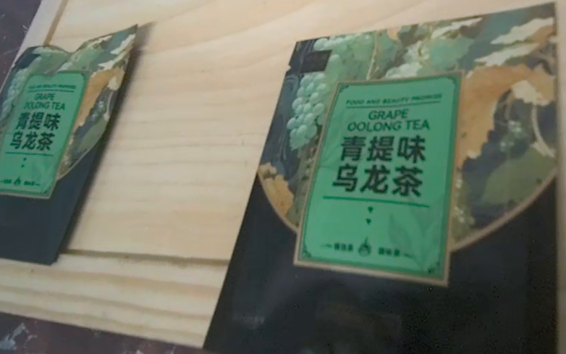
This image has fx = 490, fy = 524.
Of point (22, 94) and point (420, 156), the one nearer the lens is point (420, 156).
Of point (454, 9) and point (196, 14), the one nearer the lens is point (454, 9).
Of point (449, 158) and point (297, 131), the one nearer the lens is point (449, 158).
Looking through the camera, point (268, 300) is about 13 centimetres away.
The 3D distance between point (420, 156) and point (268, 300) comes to 5 centimetres.
